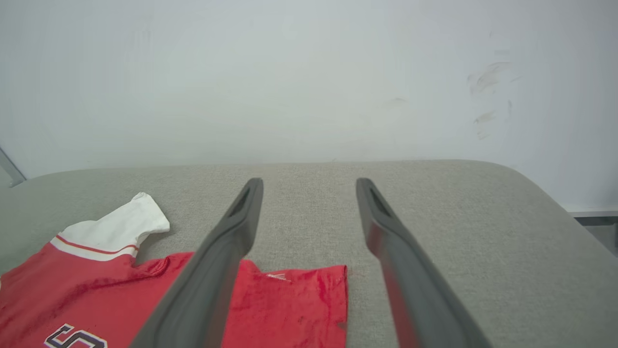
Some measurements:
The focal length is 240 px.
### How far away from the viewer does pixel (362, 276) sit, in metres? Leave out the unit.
0.251

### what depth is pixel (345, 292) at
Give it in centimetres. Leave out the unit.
22.8

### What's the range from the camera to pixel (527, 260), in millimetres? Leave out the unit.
257

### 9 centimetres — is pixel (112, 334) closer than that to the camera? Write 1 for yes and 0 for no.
0

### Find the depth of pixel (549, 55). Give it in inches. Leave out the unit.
17.8

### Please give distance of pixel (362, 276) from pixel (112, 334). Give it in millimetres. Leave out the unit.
256

